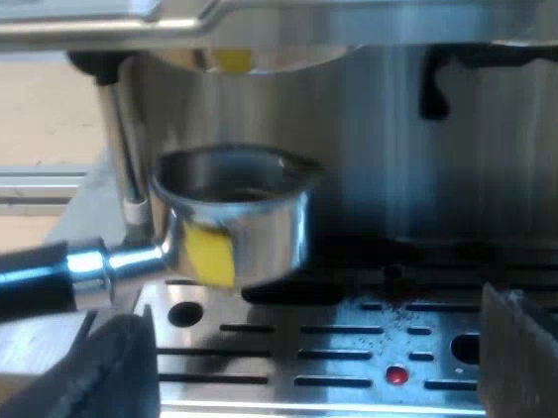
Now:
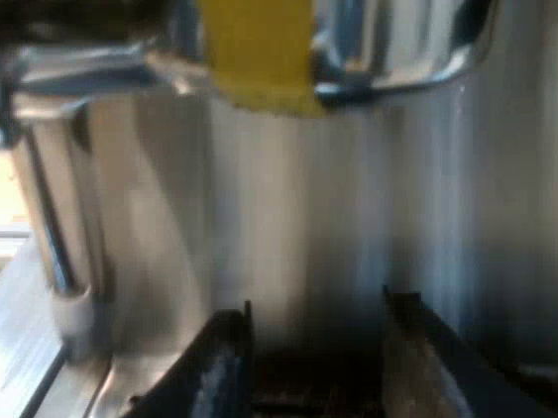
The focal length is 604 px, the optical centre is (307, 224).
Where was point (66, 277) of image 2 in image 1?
[134, 192]
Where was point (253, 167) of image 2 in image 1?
[239, 126]
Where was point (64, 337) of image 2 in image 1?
[128, 230]
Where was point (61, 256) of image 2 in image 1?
[131, 179]
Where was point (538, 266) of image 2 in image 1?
[402, 179]
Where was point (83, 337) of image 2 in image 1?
[141, 228]
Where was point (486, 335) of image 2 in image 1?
[377, 221]
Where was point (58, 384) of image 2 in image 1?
hidden
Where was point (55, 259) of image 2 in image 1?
[127, 181]
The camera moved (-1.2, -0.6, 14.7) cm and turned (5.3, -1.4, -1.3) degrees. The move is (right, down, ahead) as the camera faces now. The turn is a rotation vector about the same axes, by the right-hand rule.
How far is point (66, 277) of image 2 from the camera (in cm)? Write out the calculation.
Same point in image 1: (134, 192)
Lens distortion: small
Without the rotation = (134, 192) rotated by (-5.3, 1.4, 1.3) degrees = (150, 244)
Parallax in x = 150 - 66 = 84 px
Pixels from centre = 150 - 307 = -157 px
Depth = (focal length · move right - pixels from centre · move ahead) / parallax = (604 · (-1.2) - (-157) · 14.7) / 84 = (-724.8 - (-2307.9)) / 84 = 1583.1 / 84 = 18.8 cm
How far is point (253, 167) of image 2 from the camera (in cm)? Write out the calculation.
Same point in image 1: (239, 126)
Lens distortion: small
Without the rotation = (239, 126) rotated by (-5.3, 1.4, 1.3) degrees = (256, 181)
Parallax in y = 181 - 167 = 14 px
Pixels from centre = 181 - 224 = -43 px
Depth = (focal length · move down - pixels from centre · move ahead) / parallax = (604 · (-0.6) - (-43) · 14.7) / 14 = (-362.4 - (-632.1)) / 14 = 269.7 / 14 = 19.3 cm
